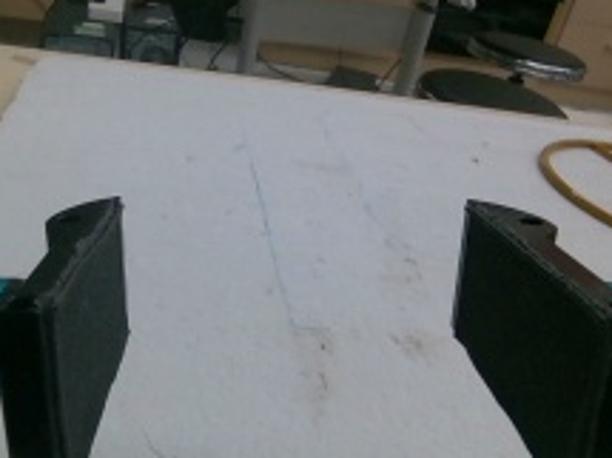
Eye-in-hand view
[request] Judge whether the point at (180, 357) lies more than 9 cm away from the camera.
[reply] Yes.
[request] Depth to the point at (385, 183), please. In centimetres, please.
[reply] 34.7
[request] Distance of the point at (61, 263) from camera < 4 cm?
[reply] No.
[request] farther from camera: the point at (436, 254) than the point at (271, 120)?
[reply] No.
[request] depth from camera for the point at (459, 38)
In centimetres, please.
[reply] 275.6
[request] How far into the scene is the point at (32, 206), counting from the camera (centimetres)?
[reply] 24.5
